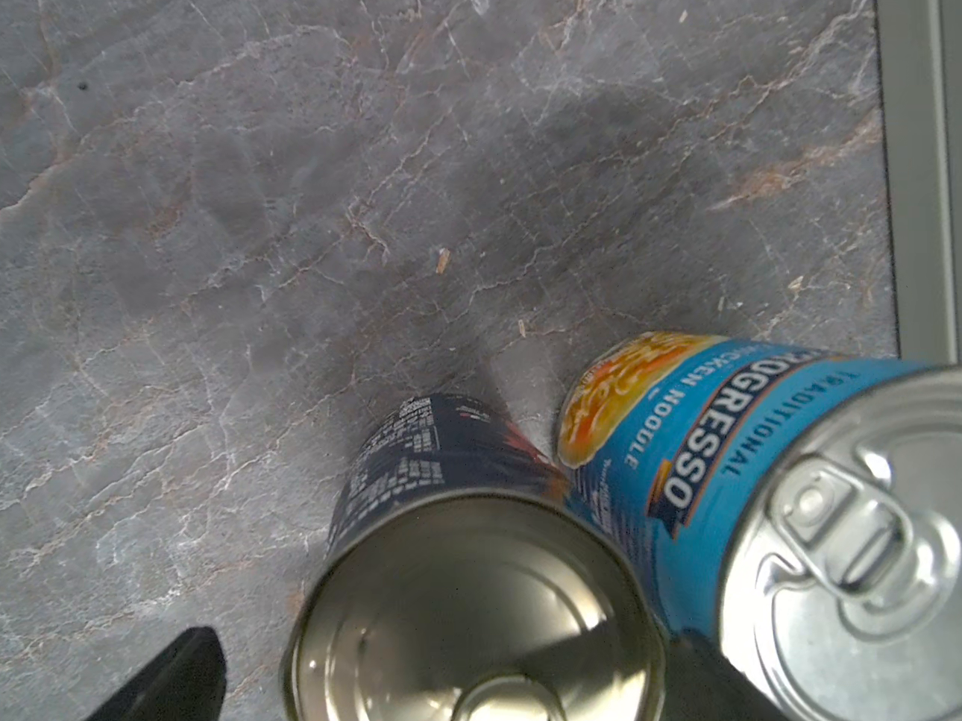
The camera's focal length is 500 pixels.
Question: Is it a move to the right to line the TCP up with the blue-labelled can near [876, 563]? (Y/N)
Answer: Y

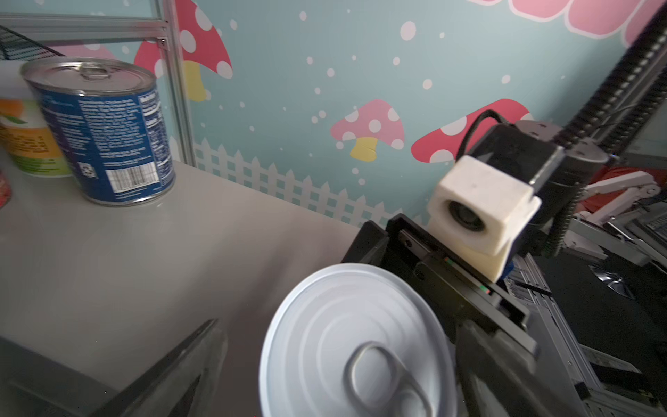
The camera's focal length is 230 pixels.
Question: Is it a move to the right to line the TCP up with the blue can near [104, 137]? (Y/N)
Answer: N

